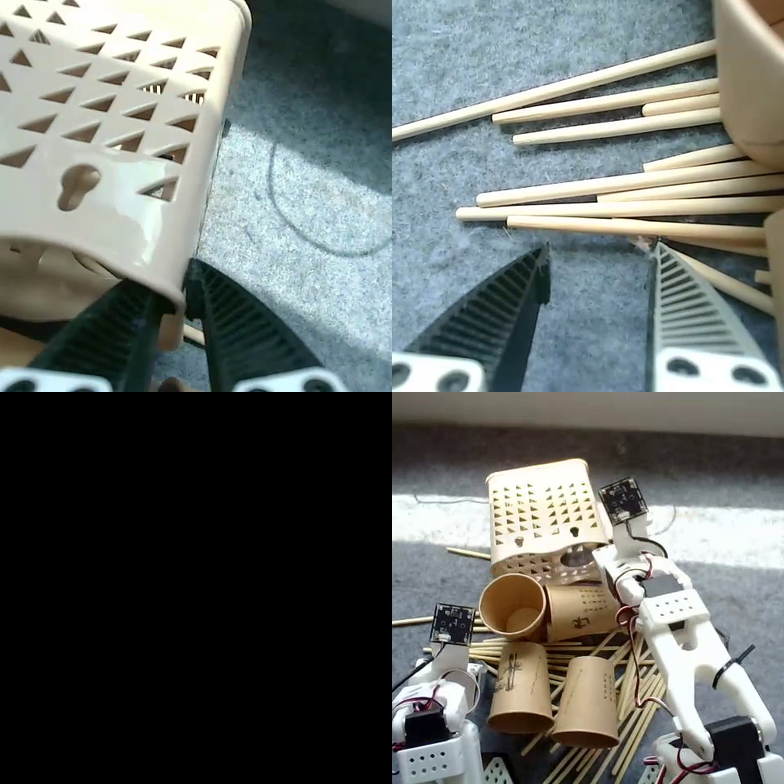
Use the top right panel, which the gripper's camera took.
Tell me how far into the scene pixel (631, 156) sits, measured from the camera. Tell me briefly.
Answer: Measured from the camera, pixel (631, 156) is 14.3 cm away.
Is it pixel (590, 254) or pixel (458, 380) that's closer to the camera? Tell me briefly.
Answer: Between pixel (590, 254) and pixel (458, 380), the lens is nearest to pixel (458, 380).
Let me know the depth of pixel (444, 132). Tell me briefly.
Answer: In camera coordinates, pixel (444, 132) has a depth of 15.8 cm.
